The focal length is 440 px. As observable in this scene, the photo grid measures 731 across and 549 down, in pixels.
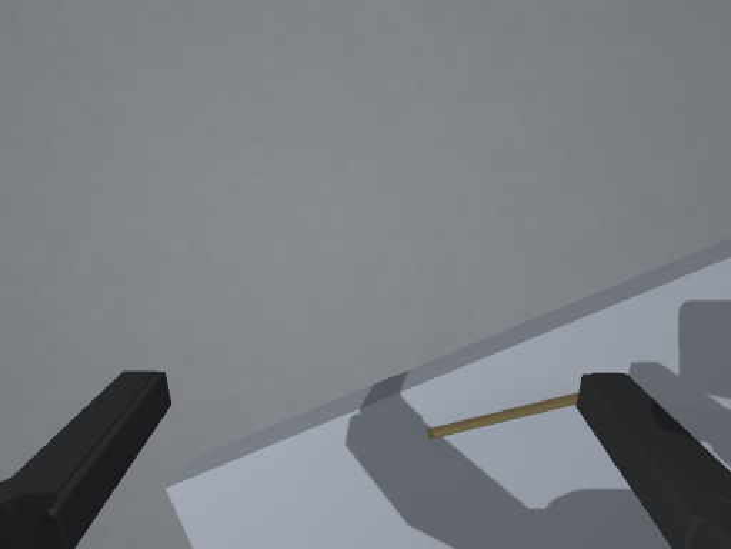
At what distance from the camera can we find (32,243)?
3.707ft

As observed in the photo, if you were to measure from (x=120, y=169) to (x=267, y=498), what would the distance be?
1.152 m

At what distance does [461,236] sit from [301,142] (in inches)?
18.41

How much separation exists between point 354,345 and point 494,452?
0.958 metres

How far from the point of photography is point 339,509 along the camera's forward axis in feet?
0.618

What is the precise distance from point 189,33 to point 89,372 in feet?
2.950

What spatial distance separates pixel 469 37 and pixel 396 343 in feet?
2.568

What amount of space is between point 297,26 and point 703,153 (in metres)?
1.056

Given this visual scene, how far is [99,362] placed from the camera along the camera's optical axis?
114.5 centimetres

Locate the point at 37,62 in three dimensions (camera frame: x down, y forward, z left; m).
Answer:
(-0.531, 1.104, 0.821)

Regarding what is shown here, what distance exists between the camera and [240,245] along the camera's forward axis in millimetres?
1124

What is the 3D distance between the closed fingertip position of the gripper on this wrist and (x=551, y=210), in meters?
1.124

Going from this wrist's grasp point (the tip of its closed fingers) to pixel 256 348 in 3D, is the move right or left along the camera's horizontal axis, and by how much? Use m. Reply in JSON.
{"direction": "left", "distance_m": 0.284}

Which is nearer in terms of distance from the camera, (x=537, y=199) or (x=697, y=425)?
(x=697, y=425)

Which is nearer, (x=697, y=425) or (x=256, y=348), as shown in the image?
(x=697, y=425)

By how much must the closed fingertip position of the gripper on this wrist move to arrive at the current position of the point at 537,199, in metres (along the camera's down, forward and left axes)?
(-0.215, 1.004, -0.431)

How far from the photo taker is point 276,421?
114.8 centimetres

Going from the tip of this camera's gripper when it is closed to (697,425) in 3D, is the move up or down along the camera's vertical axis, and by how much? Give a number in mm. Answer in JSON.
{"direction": "down", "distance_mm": 36}

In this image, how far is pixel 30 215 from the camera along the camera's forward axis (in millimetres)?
1126

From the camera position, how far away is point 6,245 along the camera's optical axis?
113.1 centimetres

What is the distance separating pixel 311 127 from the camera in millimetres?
1105

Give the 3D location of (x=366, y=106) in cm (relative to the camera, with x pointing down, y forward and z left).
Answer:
(-41.9, 110.0, -0.2)

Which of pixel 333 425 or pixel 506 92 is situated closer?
pixel 333 425

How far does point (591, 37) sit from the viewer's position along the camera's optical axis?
3.556 feet

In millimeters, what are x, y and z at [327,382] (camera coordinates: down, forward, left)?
(279, 1141, 98)
